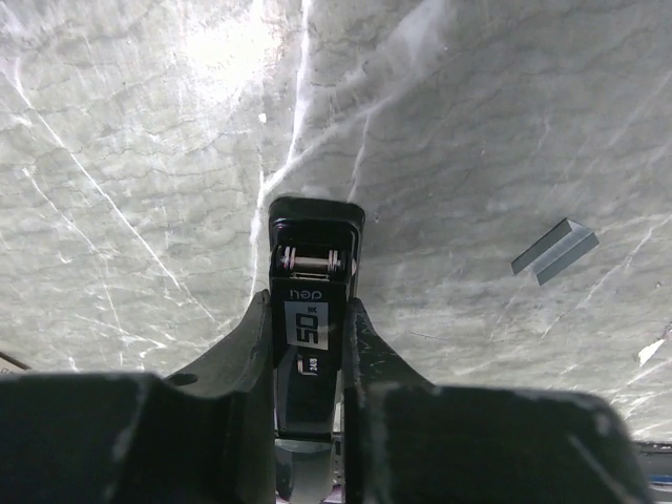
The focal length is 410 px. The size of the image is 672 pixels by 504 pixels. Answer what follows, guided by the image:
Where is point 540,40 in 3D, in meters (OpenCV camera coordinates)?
(0.049, -0.051, 0.097)

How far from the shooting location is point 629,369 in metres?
0.202

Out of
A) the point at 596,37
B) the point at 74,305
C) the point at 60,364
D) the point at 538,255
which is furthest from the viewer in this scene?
the point at 60,364

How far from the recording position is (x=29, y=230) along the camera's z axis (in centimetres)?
16.0

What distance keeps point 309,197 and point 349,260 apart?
0.083ft

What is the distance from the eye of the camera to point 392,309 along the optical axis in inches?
7.08

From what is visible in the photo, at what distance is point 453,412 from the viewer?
0.107ft

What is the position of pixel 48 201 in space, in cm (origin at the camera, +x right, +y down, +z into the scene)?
(-10.4, -1.9, 14.8)

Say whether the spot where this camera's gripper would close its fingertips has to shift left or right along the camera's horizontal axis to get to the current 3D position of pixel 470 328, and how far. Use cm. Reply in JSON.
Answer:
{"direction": "right", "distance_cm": 6.8}

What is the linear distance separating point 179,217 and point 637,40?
0.143m

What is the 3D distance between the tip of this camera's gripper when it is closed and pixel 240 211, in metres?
0.043

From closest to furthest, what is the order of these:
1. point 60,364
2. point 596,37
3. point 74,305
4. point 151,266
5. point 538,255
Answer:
point 596,37, point 538,255, point 151,266, point 74,305, point 60,364

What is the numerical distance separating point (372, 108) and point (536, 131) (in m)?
0.046

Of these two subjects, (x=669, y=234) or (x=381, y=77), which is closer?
(x=381, y=77)

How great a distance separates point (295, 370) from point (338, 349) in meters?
0.015

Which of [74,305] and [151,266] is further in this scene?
[74,305]

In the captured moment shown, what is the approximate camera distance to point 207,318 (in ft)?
0.645

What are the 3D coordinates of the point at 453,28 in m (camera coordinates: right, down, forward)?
(0.028, -0.054, 0.097)

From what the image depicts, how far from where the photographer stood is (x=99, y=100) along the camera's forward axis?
0.383 ft

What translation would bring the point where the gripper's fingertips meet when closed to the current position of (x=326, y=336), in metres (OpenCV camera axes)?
(0.004, 0.002, -0.048)

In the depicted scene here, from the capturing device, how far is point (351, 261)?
0.443 feet

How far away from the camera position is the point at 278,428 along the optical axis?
0.052 meters

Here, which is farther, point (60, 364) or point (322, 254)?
point (60, 364)

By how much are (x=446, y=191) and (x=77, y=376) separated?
4.62 inches

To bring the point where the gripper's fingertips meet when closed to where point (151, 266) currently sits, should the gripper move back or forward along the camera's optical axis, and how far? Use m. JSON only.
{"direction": "forward", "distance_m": 0.021}

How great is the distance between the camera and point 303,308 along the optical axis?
0.417ft

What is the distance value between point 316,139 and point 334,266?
38 millimetres
